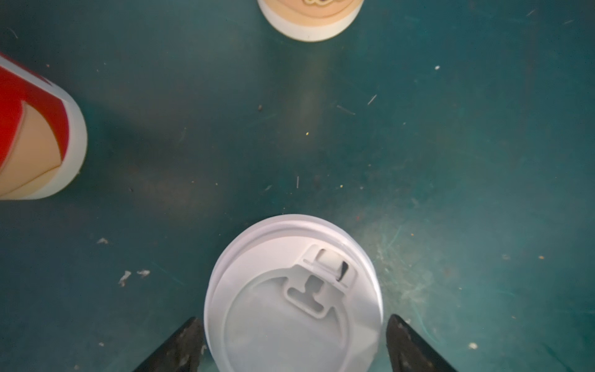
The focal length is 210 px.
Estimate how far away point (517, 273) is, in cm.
11.4
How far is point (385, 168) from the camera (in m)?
0.11
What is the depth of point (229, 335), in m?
0.10
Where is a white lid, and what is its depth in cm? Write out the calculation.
Position in the image: (294, 301)
Opposite edges: (207, 293), (380, 293)
Size in pixels = 380 - 207 = 173 px
True size ~ 8.2 cm
Depth = focal length * true size / size in pixels = 210 * 8.2 / 173 = 10.0 cm
